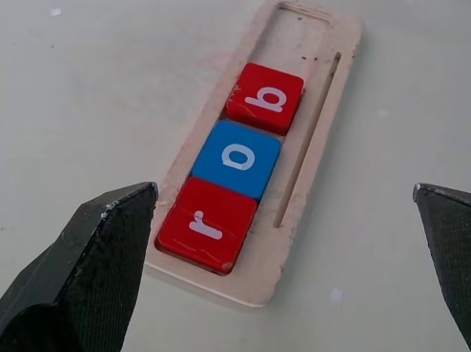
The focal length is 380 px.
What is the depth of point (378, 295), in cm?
15.2
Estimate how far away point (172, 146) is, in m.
0.179
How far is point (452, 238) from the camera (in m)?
0.086
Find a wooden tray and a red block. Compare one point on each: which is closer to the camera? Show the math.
Wooden tray: at (300, 40), depth ≈ 21.4 cm
Red block: at (264, 99), depth ≈ 18.1 cm
Depths: 18.1 < 21.4
Closer to the camera: red block
